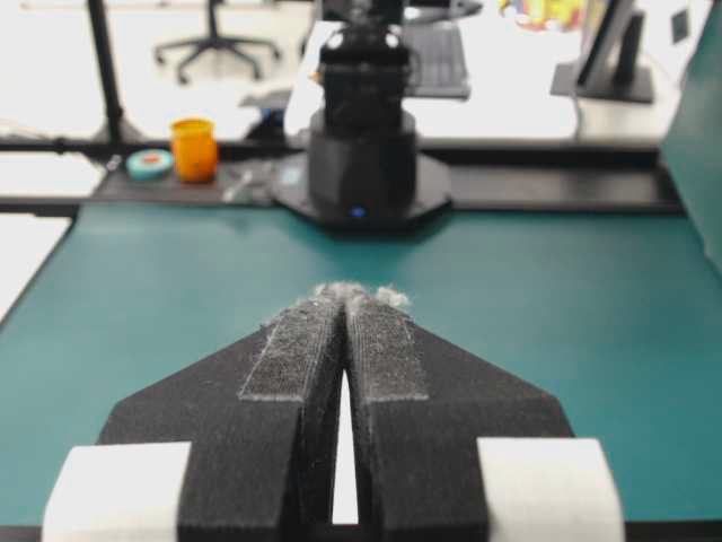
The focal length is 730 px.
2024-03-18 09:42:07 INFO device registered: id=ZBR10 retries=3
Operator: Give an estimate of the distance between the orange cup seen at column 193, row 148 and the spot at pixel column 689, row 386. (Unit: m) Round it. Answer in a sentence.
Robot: I'd say 0.58 metres.
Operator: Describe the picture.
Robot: A black gripper with worn, frayed fingertips is held over an empty teal work surface, with a black robot base at the far edge.
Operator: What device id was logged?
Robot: The logged device id is ZBR10.
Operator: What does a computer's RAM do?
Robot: Holds data temporarily while in use
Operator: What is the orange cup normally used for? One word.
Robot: Drinking
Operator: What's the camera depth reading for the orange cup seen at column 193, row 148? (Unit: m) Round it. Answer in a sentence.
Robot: The camera is 0.85 metres from the orange cup seen at column 193, row 148.
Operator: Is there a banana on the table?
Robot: No, there is no banana on the table.
